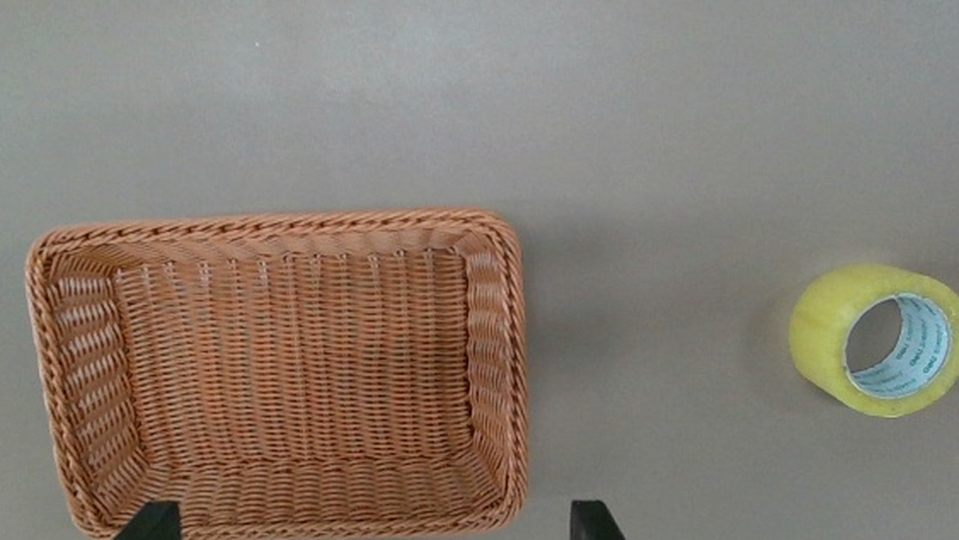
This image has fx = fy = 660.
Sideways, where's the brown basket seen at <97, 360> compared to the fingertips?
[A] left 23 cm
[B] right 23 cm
[A] left 23 cm
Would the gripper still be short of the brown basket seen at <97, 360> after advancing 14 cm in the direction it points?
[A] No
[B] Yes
[B] Yes
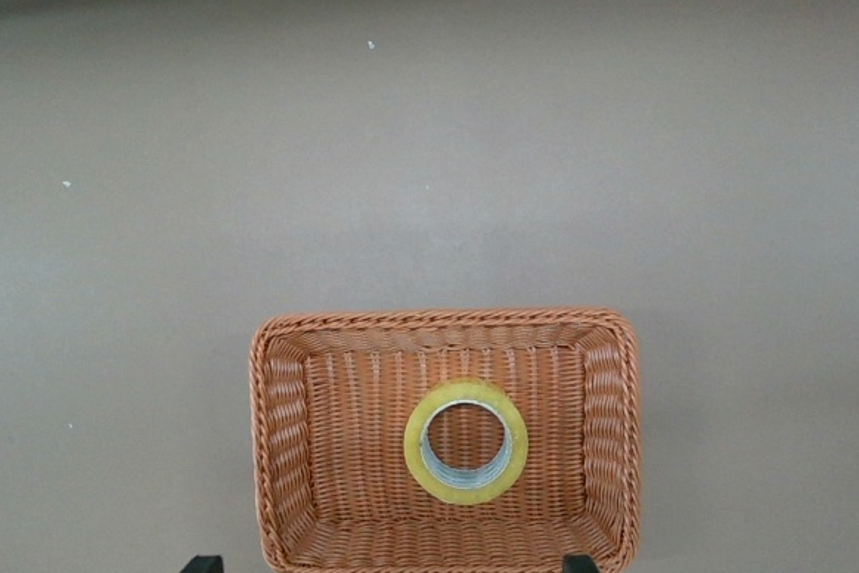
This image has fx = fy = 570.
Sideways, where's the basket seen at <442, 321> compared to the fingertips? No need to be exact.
Right 2 cm
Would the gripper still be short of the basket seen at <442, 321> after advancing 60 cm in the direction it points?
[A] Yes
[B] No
[B] No
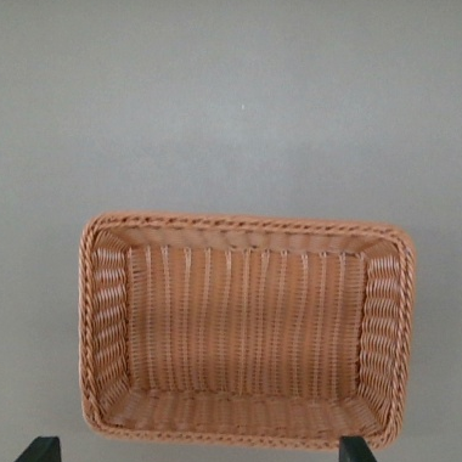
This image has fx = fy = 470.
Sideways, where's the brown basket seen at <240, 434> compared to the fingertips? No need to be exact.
Right 2 cm
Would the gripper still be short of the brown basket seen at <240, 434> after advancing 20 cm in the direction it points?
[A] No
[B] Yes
[B] Yes
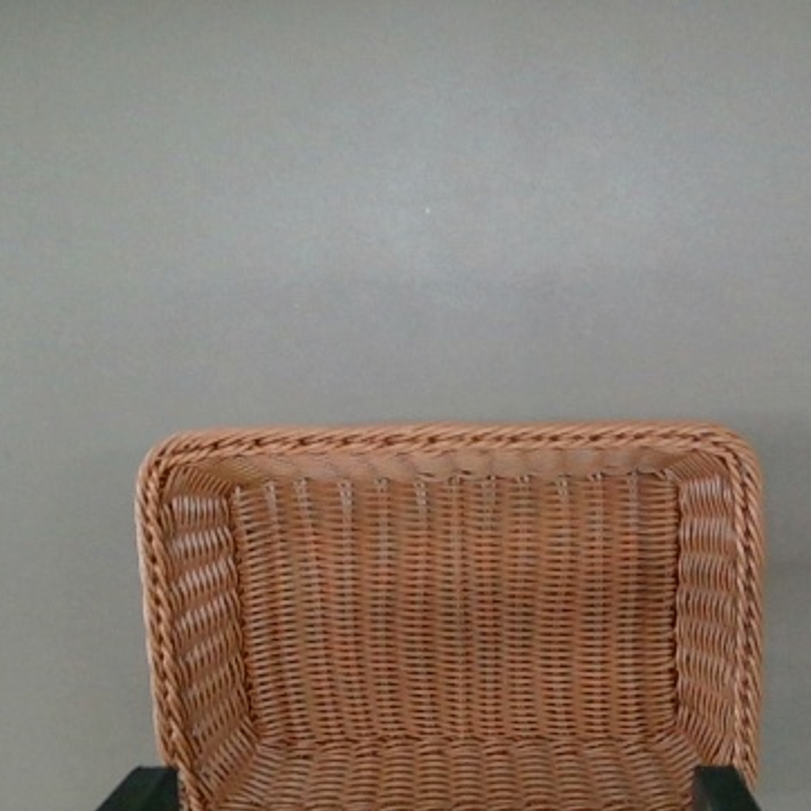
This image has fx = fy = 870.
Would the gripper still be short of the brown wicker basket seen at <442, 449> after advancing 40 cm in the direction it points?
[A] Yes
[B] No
[B] No
